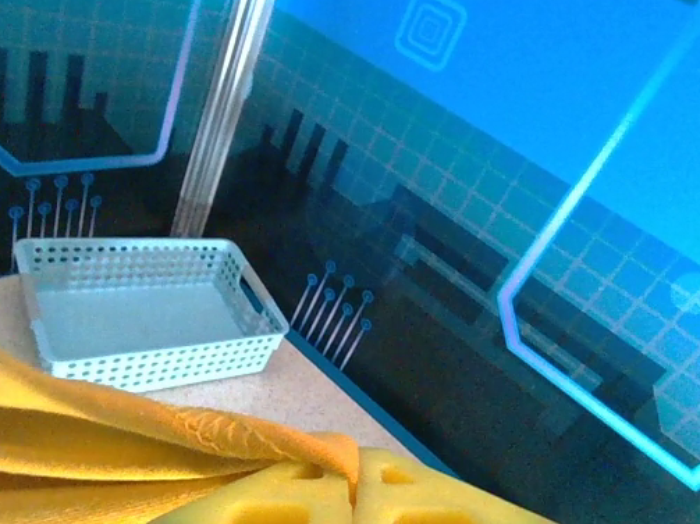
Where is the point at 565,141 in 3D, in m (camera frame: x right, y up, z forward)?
(0.231, 0.129, 0.582)

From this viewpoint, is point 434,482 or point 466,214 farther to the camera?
point 466,214

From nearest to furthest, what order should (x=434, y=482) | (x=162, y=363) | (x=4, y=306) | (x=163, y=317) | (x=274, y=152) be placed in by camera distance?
(x=434, y=482) < (x=162, y=363) < (x=4, y=306) < (x=163, y=317) < (x=274, y=152)

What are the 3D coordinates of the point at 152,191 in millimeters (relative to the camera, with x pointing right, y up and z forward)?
(-307, 110, 841)

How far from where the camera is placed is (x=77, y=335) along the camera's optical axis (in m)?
0.667

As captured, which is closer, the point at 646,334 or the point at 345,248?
the point at 646,334

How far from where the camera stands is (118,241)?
28.44 inches

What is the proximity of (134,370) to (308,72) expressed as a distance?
0.448 m

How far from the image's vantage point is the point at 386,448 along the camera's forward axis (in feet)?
2.385

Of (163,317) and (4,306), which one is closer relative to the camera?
(4,306)

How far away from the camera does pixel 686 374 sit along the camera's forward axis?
563mm

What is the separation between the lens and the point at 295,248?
0.829 m

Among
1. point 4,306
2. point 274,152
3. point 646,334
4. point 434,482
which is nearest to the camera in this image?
point 434,482

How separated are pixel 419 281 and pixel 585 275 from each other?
0.679ft

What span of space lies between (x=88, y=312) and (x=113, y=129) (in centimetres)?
24.5

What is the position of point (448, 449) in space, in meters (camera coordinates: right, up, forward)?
(0.138, -0.263, 0.750)

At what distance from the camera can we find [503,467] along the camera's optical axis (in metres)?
0.708

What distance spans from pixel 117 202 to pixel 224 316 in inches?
9.13

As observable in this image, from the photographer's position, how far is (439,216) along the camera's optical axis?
0.685m

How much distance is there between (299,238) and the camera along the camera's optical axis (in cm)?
81.9

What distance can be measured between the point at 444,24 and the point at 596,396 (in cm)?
46.4

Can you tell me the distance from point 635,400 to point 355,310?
374 mm

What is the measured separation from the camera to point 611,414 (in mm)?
614
